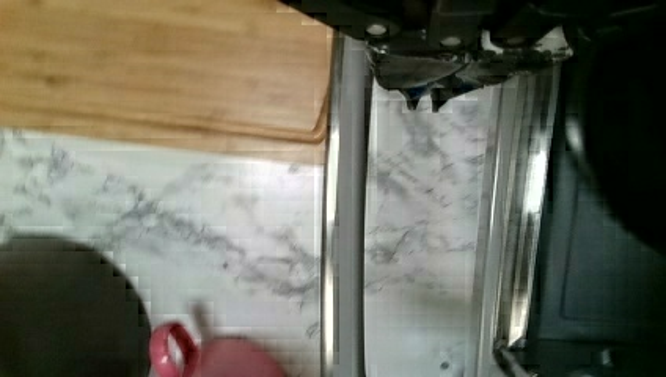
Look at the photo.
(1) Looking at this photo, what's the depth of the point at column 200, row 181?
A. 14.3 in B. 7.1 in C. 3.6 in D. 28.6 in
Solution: A. 14.3 in
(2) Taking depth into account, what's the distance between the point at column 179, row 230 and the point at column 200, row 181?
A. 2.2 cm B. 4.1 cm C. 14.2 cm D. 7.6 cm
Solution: B. 4.1 cm
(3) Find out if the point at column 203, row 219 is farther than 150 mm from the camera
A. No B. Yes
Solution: B. Yes
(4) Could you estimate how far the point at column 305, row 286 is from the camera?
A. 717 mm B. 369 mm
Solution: B. 369 mm
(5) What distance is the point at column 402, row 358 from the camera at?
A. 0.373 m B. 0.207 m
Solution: A. 0.373 m
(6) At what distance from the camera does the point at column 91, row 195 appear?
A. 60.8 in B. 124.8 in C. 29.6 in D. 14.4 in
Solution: D. 14.4 in
